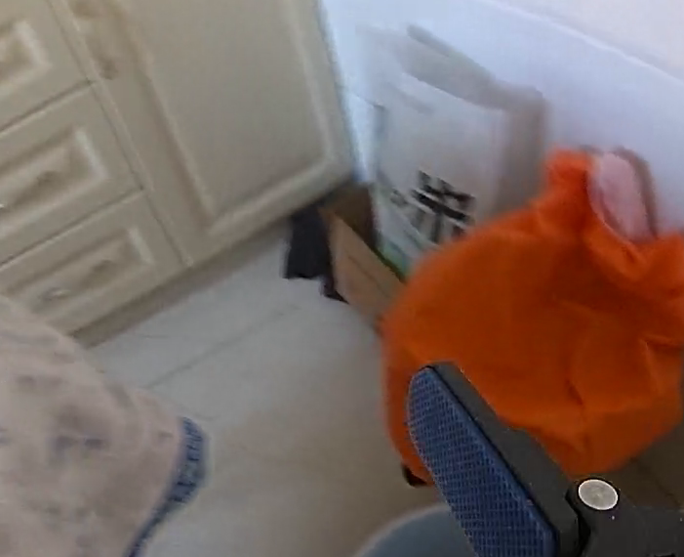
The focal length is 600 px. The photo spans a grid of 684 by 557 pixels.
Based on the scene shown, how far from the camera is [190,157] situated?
1014mm

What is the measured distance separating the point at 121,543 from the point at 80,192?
70.1cm

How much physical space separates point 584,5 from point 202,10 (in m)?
0.596

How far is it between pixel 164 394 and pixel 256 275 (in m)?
0.311

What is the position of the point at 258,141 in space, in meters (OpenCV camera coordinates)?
(-0.150, -0.249, 1.077)

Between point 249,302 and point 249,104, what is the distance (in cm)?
39.0

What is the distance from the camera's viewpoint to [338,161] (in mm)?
1225

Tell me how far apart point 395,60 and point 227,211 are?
0.523 m

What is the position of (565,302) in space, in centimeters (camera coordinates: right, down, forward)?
(24.7, 3.2, 62.9)

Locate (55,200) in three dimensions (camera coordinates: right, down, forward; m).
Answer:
(-0.469, -0.124, 0.909)

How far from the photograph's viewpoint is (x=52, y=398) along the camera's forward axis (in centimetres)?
29.6

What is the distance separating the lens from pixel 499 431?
9.4 centimetres

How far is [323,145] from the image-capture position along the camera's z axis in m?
1.175

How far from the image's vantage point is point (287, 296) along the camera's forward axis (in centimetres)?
118.4

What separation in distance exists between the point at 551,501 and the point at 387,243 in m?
0.853

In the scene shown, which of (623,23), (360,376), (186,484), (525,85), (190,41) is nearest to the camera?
(186,484)

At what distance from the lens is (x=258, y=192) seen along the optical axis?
3.772 feet

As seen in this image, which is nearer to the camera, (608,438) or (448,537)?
(608,438)

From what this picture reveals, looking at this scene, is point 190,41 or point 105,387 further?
point 190,41

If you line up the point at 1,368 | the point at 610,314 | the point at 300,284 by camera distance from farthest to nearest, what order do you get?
the point at 300,284
the point at 610,314
the point at 1,368

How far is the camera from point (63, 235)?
95.8cm

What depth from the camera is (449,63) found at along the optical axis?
2.429 ft

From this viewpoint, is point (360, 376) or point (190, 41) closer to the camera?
point (190, 41)
